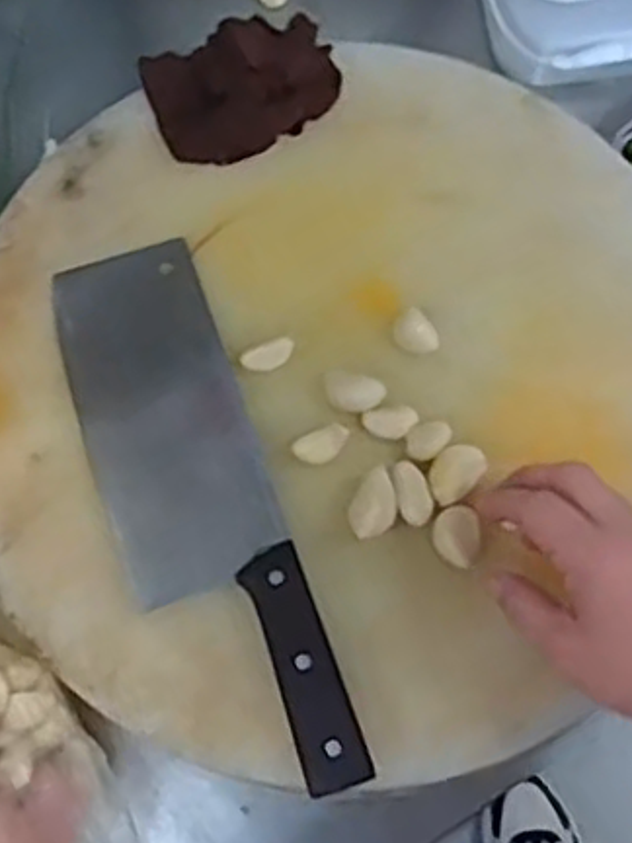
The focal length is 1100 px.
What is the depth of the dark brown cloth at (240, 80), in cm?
64.0
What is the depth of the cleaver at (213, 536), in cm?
56.8
